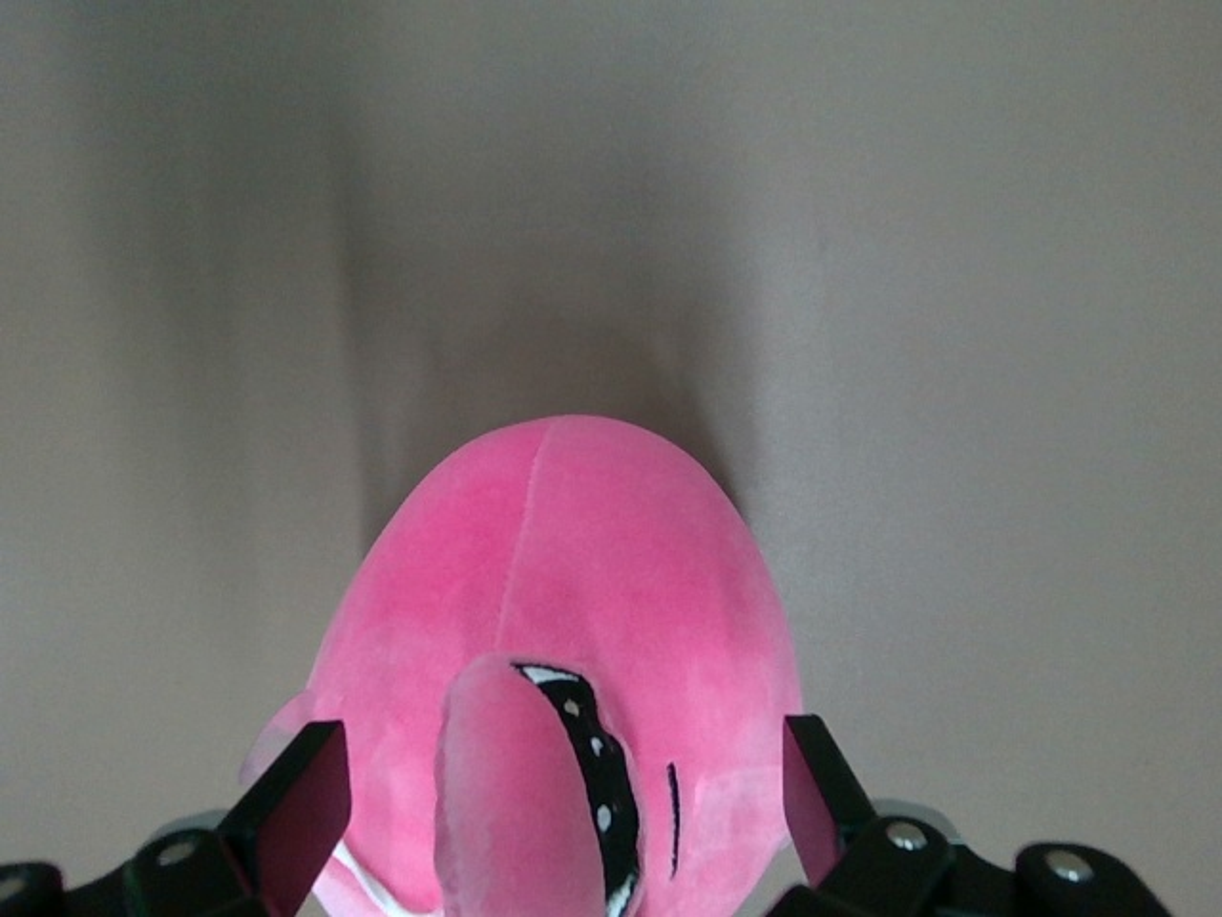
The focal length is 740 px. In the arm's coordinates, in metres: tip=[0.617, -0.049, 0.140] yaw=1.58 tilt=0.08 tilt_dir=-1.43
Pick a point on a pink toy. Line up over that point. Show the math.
Pink toy: pixel (558, 673)
Spot straight below the gripper: (566, 730)
Offset right in the image ≈ -0.002 m
Offset up in the image ≈ 0.012 m
Image right, in the arm's axes = (cos(yaw), sin(yaw)) = (cos(1.58), sin(1.58)) = (-0.009, 1.000)
Image up, in the arm's axes = (-sin(yaw), cos(yaw)) = (-1.000, -0.009)
Move = offset right × image right + offset up × image up = -0.002 × (-0.009, 1.000) + 0.012 × (-1.000, -0.009) = (-0.012, -0.002) m
Goal = tip + move = (0.617, -0.049) + (-0.012, -0.002) = (0.605, -0.051) m
Length of the move = √((-0.012)² + (-0.002)²) = 0.012 m
Lined up before the move (within 0.02 m)? 0.012 < 0.02, so yes
